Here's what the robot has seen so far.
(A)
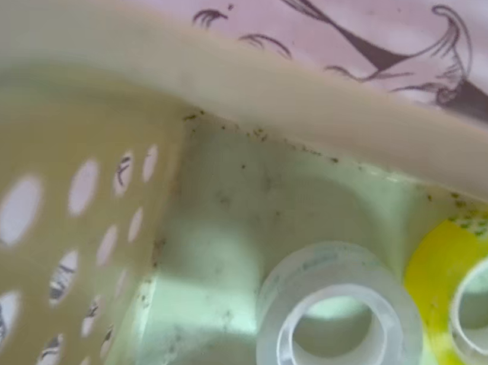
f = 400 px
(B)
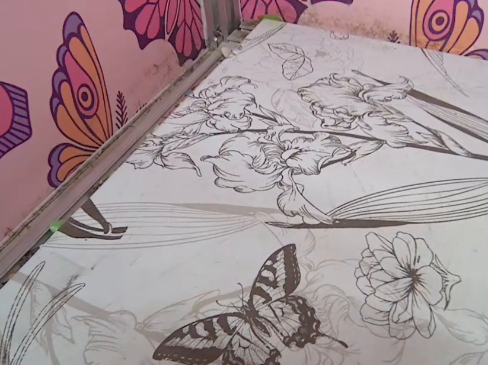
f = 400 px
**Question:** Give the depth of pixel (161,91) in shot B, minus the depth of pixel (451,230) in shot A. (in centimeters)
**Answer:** 34.1 centimeters

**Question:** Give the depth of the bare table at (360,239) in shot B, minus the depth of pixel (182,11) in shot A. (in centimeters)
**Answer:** 11.7 centimeters

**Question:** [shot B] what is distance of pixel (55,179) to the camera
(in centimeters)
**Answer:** 35.3 centimeters

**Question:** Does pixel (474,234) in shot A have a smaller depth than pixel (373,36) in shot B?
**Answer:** Yes

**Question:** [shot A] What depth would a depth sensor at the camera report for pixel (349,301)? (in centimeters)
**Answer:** 12.2 centimeters

